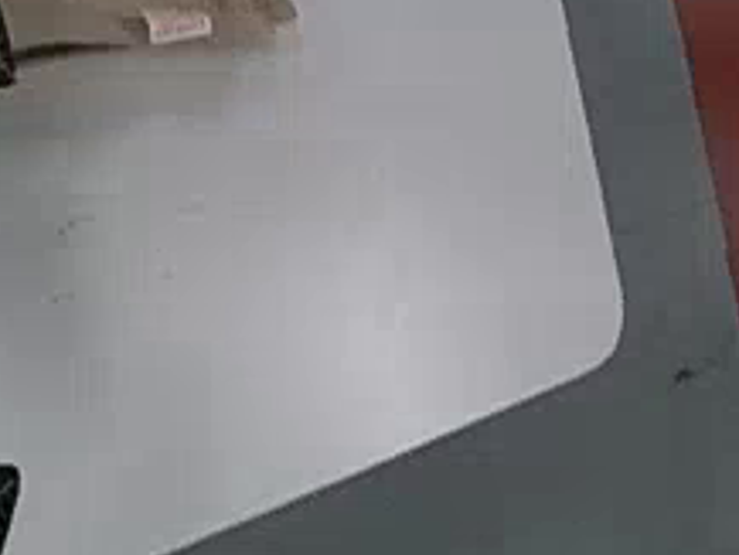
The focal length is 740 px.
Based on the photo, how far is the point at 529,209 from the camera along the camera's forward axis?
430 millimetres

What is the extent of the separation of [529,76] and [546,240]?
96 millimetres

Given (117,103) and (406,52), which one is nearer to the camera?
(117,103)

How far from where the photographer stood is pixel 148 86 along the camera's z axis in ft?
0.99

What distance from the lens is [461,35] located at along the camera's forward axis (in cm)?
40.8

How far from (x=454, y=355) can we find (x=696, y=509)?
176.9 cm

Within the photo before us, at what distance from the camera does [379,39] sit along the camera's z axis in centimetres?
37.5

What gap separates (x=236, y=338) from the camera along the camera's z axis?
1.040ft

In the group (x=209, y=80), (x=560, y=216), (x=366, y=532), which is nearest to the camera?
(x=209, y=80)

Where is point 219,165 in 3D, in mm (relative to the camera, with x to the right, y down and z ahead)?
(-66, -49, 319)

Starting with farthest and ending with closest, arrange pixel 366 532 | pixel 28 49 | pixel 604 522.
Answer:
1. pixel 604 522
2. pixel 366 532
3. pixel 28 49

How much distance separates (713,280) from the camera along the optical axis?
2.02m

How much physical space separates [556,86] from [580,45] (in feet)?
4.71

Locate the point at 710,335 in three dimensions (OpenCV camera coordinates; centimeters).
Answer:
(87.6, 14.9, 198.5)

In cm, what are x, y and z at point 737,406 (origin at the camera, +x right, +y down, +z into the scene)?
(96.9, 34.3, 203.6)

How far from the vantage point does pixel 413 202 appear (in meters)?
0.38

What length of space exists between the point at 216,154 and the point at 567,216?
225mm

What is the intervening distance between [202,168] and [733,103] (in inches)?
85.78

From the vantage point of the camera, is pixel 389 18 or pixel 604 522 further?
pixel 604 522

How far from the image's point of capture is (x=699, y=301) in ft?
6.46

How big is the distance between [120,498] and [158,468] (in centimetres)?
1.8

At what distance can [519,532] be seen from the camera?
5.035 feet
